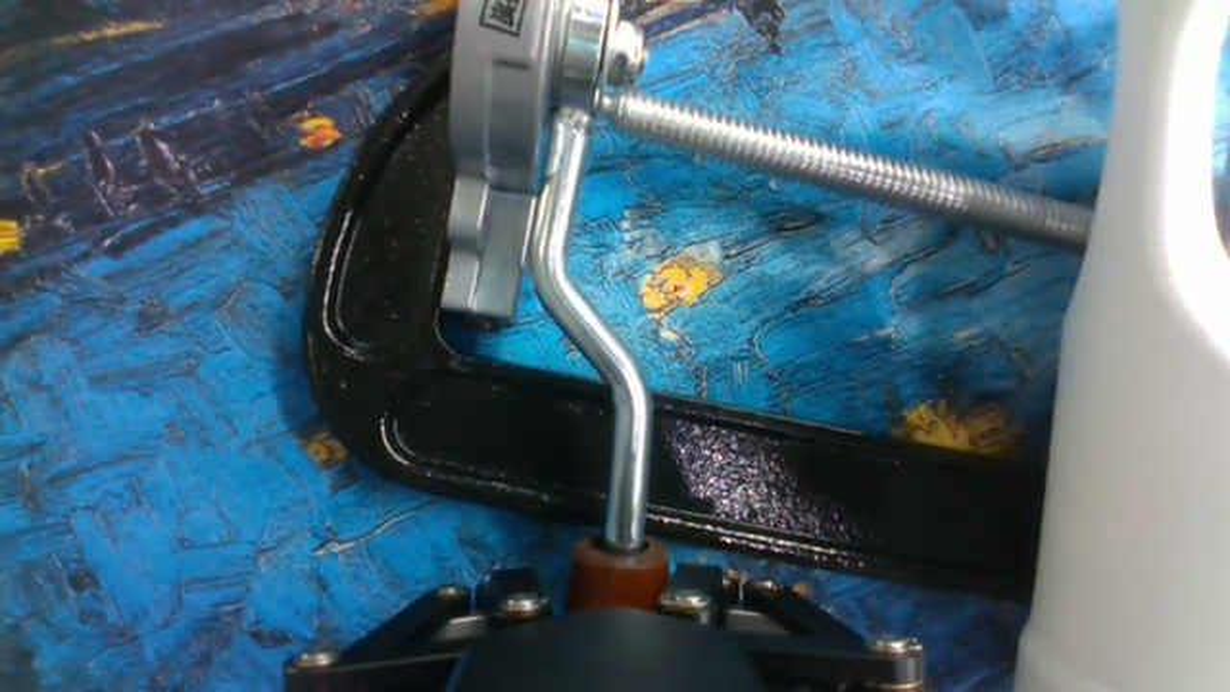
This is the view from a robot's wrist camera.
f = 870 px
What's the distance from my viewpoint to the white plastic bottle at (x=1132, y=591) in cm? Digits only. 20.8
